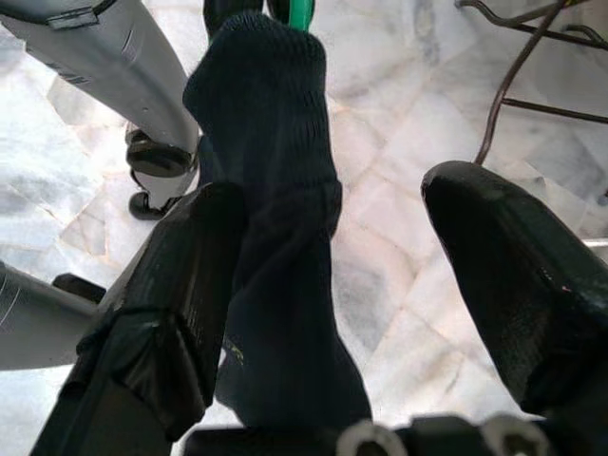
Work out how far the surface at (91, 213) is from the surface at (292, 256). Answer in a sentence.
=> The 3D distance between the surface at (91, 213) and the surface at (292, 256) comes to 81.7 cm.
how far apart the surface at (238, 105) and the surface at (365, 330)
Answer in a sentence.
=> Going straight from the surface at (238, 105) to the surface at (365, 330) covers 82.8 cm.
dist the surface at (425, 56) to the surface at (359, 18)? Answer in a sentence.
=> Going straight from the surface at (425, 56) to the surface at (359, 18) covers 21.6 cm.
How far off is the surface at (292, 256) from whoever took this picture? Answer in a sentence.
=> In this image, the depth of the surface at (292, 256) is roughly 9.4 cm.
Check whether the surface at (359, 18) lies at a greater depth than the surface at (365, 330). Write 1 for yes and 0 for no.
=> 1
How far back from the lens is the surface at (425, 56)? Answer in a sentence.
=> From the viewpoint of this photo, the surface at (425, 56) is 108.1 cm away.
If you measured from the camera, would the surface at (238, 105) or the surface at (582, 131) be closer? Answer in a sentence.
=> Looking at the surface at (238, 105) and the surface at (582, 131), the camera sits closer to the surface at (238, 105).
